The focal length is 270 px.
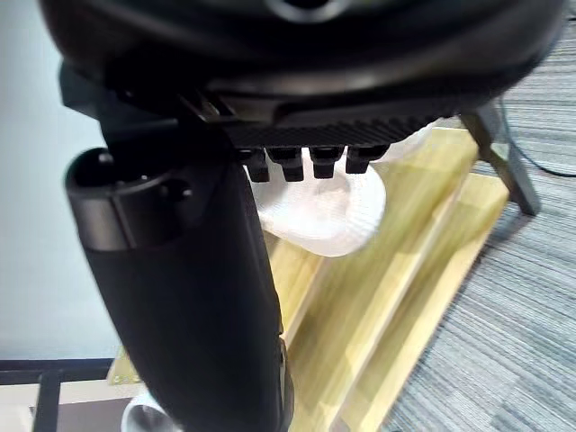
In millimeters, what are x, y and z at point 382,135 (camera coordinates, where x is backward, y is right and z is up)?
(-65, 21, 20)

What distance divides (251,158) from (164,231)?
5.6 centimetres

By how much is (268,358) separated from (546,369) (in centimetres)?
58.7

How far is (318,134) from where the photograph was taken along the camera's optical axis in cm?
6.4

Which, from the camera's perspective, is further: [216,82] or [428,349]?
[428,349]

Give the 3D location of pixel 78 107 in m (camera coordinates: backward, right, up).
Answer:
(-0.055, -0.044, 0.023)

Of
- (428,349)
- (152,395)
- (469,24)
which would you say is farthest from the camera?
(428,349)

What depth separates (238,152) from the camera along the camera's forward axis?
0.069m

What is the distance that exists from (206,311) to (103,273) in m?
0.019

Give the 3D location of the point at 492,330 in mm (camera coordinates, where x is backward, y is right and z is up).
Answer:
(-497, 362, -204)

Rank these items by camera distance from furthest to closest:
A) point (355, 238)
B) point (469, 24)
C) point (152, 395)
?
point (355, 238), point (152, 395), point (469, 24)

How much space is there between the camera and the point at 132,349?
54 millimetres

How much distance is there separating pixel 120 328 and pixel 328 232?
16.2cm

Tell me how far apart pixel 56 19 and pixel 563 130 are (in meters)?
0.703

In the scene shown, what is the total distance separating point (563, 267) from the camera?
45.2 cm

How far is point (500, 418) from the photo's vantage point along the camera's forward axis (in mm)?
453

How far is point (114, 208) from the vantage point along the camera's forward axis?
0.042m

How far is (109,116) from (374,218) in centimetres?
16.3

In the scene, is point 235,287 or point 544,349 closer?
point 235,287

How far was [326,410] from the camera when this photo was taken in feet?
1.229

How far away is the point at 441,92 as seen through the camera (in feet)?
0.159

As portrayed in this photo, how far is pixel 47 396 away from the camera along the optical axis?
331 mm
